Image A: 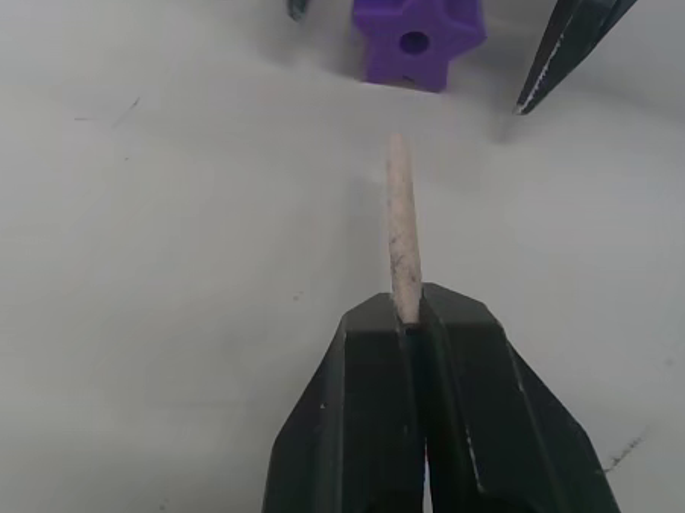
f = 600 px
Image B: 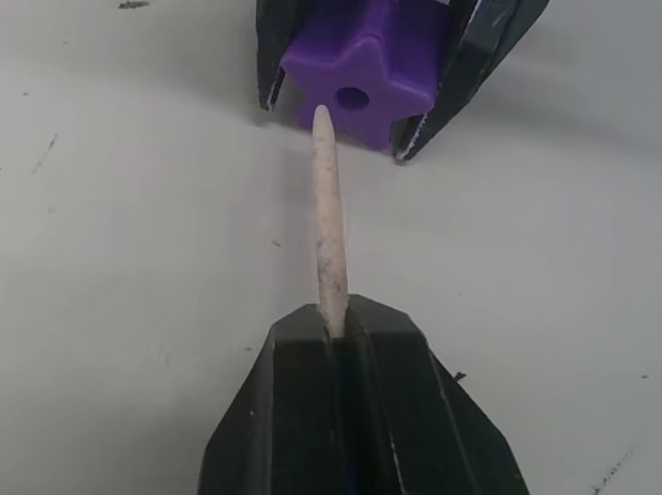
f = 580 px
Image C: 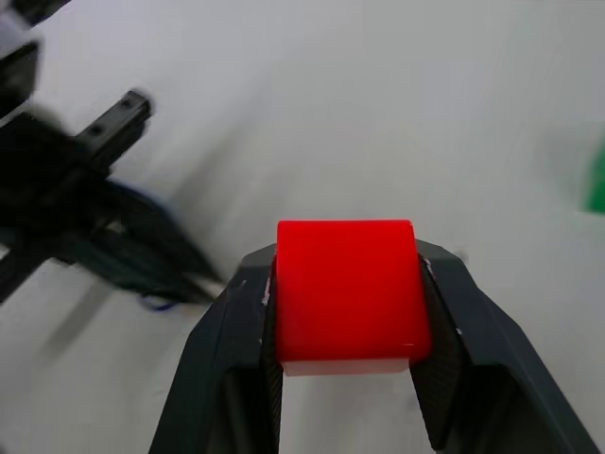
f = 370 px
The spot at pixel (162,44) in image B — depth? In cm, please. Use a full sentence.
The spot at pixel (162,44) in image B lies at roughly 14.1 cm from the camera.
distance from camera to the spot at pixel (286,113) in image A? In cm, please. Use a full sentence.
The camera is separated from the spot at pixel (286,113) in image A by 14.9 cm.
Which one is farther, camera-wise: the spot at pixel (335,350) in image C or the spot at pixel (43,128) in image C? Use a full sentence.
Between the spot at pixel (335,350) in image C and the spot at pixel (43,128) in image C, the greater distance from the camera belongs to the spot at pixel (43,128) in image C.
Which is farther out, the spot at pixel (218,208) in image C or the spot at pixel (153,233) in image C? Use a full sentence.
Comparing how far the spot at pixel (218,208) in image C and the spot at pixel (153,233) in image C are from the camera, the farther is the spot at pixel (218,208) in image C.
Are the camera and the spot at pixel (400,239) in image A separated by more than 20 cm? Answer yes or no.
no
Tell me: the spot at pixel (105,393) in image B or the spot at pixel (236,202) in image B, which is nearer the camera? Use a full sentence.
Comparing the spot at pixel (105,393) in image B and the spot at pixel (236,202) in image B, the smaller distance from the camera belongs to the spot at pixel (105,393) in image B.
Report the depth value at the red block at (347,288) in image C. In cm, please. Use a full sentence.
The red block at (347,288) in image C appears at a camera distance of 7.6 cm.
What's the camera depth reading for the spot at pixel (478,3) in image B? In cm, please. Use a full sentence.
The spot at pixel (478,3) in image B appears at a camera distance of 11.5 cm.
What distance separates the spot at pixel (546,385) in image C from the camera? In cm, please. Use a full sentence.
The spot at pixel (546,385) in image C sits 5.8 cm from the camera.
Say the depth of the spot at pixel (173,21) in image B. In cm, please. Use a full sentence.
Along the camera's viewing axis, the spot at pixel (173,21) in image B is 14.5 cm out.
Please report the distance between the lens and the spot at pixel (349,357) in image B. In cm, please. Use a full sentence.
The spot at pixel (349,357) in image B lies at roughly 7.7 cm from the camera.
